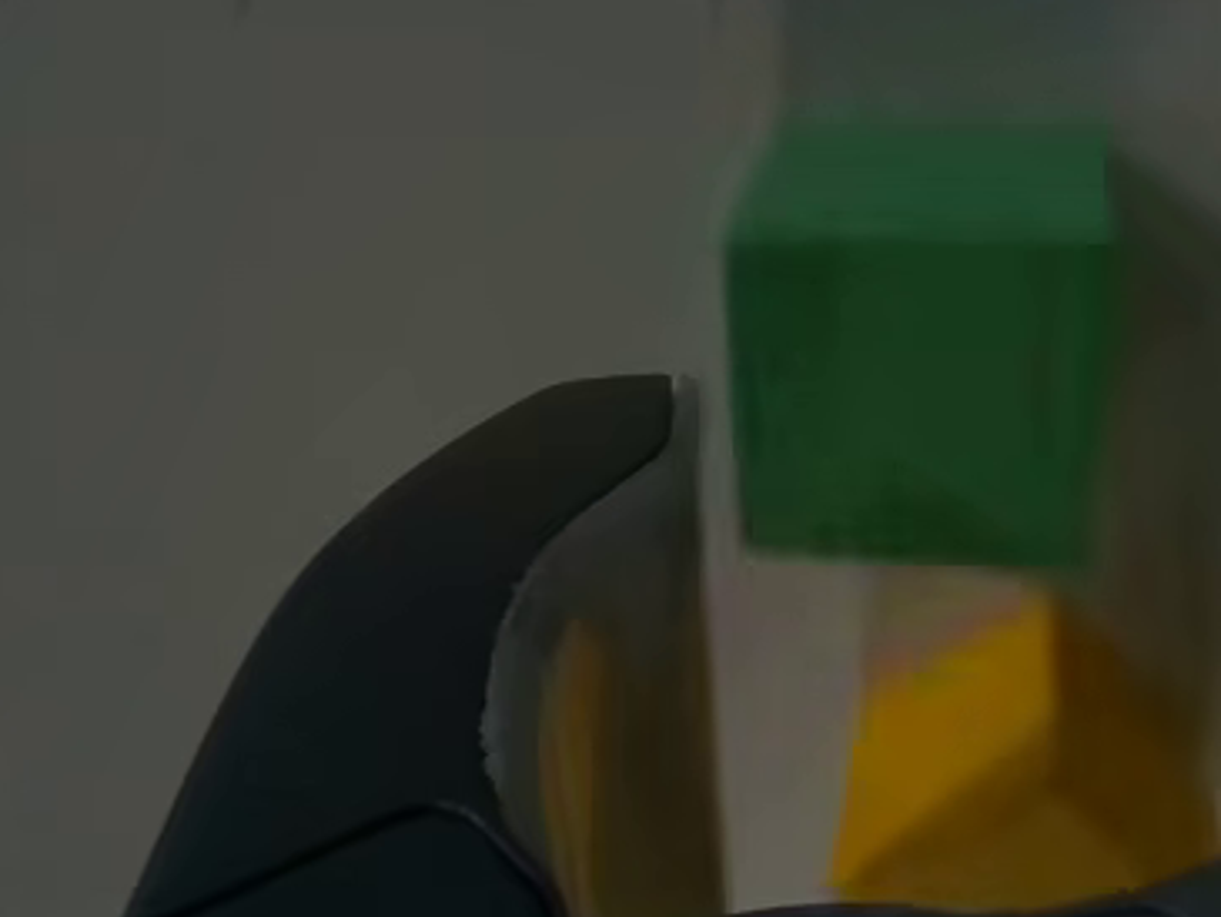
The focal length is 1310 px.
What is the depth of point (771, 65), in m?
0.161
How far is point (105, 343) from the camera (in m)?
0.208
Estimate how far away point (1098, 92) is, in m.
0.154
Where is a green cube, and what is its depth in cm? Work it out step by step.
Position in the image: (918, 269)
Endpoints: (729, 342), (1107, 349)
Apparent size = sqrt((1107 - 729)**2 + (349 - 342)**2) = 378 px
Real size ~ 3.5 cm
Distance from the camera = focal length * real size / apparent size = 1310 * 3.5 / 378 = 12.1 cm
